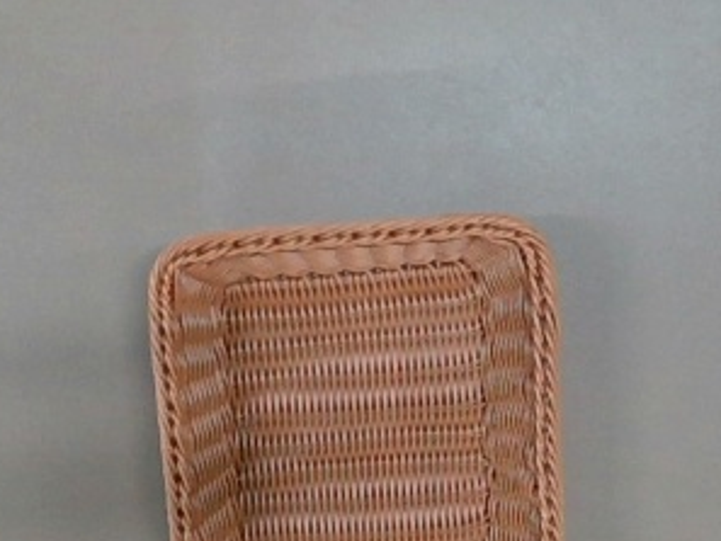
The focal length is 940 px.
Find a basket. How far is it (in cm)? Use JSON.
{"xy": [355, 374], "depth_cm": 61.9}
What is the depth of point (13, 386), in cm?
63.1
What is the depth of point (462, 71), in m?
0.60
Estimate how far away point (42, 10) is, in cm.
59.9
